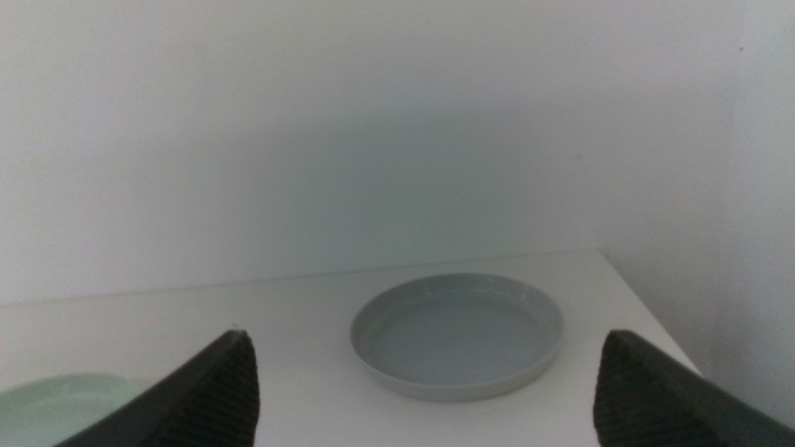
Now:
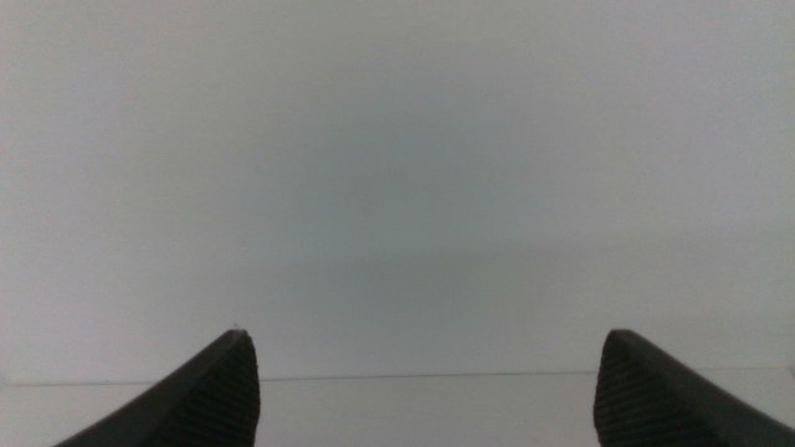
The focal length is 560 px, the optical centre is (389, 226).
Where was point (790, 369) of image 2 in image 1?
[591, 248]
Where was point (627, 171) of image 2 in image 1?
[436, 42]
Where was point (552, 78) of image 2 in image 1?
out of view
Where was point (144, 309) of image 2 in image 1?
out of view
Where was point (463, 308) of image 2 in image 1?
[298, 192]
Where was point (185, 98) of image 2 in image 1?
out of view
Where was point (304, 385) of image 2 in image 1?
[132, 296]
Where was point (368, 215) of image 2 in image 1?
[201, 86]
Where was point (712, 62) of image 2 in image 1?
out of view
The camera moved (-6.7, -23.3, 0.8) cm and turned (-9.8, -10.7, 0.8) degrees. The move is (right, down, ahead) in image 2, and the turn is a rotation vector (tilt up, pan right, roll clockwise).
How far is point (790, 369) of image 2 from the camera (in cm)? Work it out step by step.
In image 1: (591, 248)
Lens distortion: small
With the camera's turn undone = (591, 248) rotated by (9.8, 10.7, -0.8) degrees = (722, 145)
Parallax in y = 145 − 369 = -224 px
Pixels from centre = 145 − 226 = -81 px
Depth = (focal length × move down − pixels from centre × move ahead) / parallax = (560 × (-23.3) − (-81) × 0.8) / (-224) = (-13048 − (-64.8)) / (-224) = -12983.2 / (-224) = 58.0 cm
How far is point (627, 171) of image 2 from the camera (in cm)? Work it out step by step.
In image 1: (436, 42)
Lens distortion: small
With the camera's turn undone = (436, 42) rotated by (9.8, 10.7, -0.8) degrees = (549, -82)
Parallax in y = -82 − 171 = -253 px
Pixels from centre = -82 − 226 = -308 px
Depth = (focal length × move down − pixels from centre × move ahead) / parallax = (560 × (-23.3) − (-308) × 0.8) / (-253) = (-13048 − (-246.4)) / (-253) = -12801.6 / (-253) = 50.6 cm
